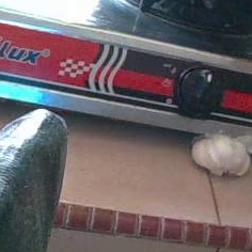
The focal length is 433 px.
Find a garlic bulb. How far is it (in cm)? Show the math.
Pixel: (221, 154)
Opposite edges: (191, 155), (249, 155)
Size in pixels = 249 - 191 = 58 px
Real size ≈ 5.4 cm
Depth = focal length · real size / size in pixels = 433 · 5.4 / 58 = 40.3 cm
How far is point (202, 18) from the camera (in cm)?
47.7
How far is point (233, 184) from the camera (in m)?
0.406
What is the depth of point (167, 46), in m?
0.411
